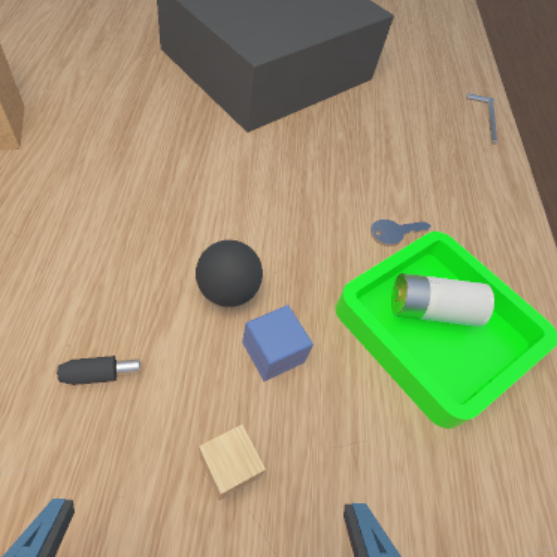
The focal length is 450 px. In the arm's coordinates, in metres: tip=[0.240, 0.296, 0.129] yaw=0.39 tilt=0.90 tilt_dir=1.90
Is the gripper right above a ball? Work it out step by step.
Ball: at (229, 274)
Where the gripper would land if lowered vertically: (205, 527)
Gap right in the image ≈ 0.007 m
Gap up in the image ≈ 0.120 m
Image right, in the arm's axes = (cos(yaw), sin(yaw)) = (cos(0.39), sin(0.39)) = (0.925, 0.380)
Image up, in the arm's axes = (-sin(yaw), cos(yaw)) = (-0.380, 0.925)
Move = gap right × image right + gap up × image up = 0.007 × (0.925, 0.380) + 0.120 × (-0.380, 0.925) = (-0.039, 0.114) m
Target = tip + move = (0.240, 0.296) + (-0.039, 0.114) = (0.201, 0.410) m
Distance to move = √((-0.039)² + 0.114²) = 0.120 m
Lined up (within 0.02 m)? 0.120 ≥ 0.02, so no
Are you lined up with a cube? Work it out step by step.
Cube: at (230, 462)
Where the gripper would land if lowered vertically: (205, 527)
Gap right in the image ≈ 0.011 m
Gap up in the image ≈ 0.026 m
Image right, in the arm's axes = (cos(yaw), sin(yaw)) = (cos(0.39), sin(0.39)) = (0.925, 0.380)
Image up, in the arm's axes = (-sin(yaw), cos(yaw)) = (-0.380, 0.925)
Move = gap right × image right + gap up × image up = 0.011 × (0.925, 0.380) + 0.026 × (-0.380, 0.925) = (0.000, 0.028) m
Target = tip + move = (0.240, 0.296) + (0.000, 0.028) = (0.240, 0.324) m
Distance to move = √(0.000² + 0.028²) = 0.028 m
Lined up (within 0.02 m)? 0.028 ≥ 0.02, so no
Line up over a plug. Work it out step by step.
Plug: at (96, 369)
Where the gripper would land if lowered vertically: (205, 527)
Gap right in the image ≈ -0.061 m
Gap up in the image ≈ 0.072 m
Image right, in the arm's axes = (cos(yaw), sin(yaw)) = (cos(0.39), sin(0.39)) = (0.925, 0.380)
Image up, in the arm's axes = (-sin(yaw), cos(yaw)) = (-0.380, 0.925)
Move = gap right × image right + gap up × image up = -0.061 × (0.925, 0.380) + 0.072 × (-0.380, 0.925) = (-0.084, 0.043) m
Target = tip + move = (0.240, 0.296) + (-0.084, 0.043) = (0.156, 0.339) m
Distance to move = √((-0.084)² + 0.043²) = 0.094 m
Lined up already (within 0.02 m)? 0.094 ≥ 0.02, so no
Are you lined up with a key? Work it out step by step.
Key: at (394, 230)
Where the gripper would land if lowered vertically: (205, 527)
Gap right in the image ≈ 0.123 m
Gap up in the image ≈ 0.186 m
Image right, in the arm's axes = (cos(yaw), sin(yaw)) = (cos(0.39), sin(0.39)) = (0.925, 0.380)
Image up, in the arm's axes = (-sin(yaw), cos(yaw)) = (-0.380, 0.925)
Move = gap right × image right + gap up × image up = 0.123 × (0.925, 0.380) + 0.186 × (-0.380, 0.925) = (0.043, 0.219) m
Target = tip + move = (0.240, 0.296) + (0.043, 0.219) = (0.283, 0.515) m
Distance to move = √(0.043² + 0.219²) = 0.223 m
Lined up (within 0.02 m)? 0.223 ≥ 0.02, so no
